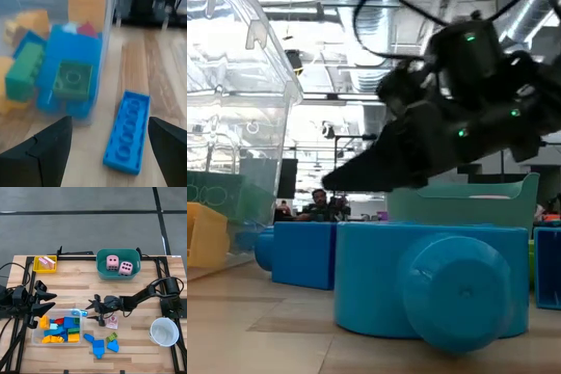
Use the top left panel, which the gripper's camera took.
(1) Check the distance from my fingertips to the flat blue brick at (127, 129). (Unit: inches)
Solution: Around 2.7in to the flat blue brick at (127, 129).
